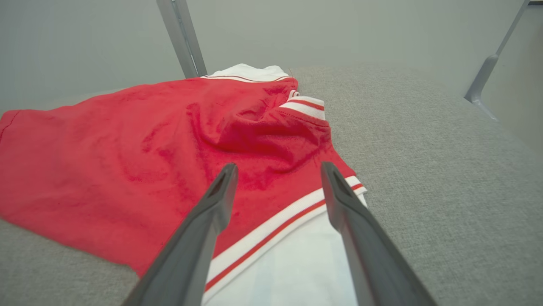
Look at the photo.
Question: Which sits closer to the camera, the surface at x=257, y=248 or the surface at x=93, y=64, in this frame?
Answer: The surface at x=257, y=248.

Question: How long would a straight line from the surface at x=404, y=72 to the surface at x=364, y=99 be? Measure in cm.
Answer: I get 11.7cm.

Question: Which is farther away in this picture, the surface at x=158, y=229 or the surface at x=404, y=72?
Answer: The surface at x=404, y=72 is farther.

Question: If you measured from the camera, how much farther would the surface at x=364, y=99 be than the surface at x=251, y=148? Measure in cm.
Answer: Depth difference is 8.0cm.

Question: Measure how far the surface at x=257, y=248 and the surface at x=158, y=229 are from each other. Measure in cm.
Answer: 7.5cm

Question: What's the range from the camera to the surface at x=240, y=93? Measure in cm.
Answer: Its depth is about 25.6cm.

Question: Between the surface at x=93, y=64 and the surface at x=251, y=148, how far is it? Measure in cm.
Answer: Around 65.4cm.

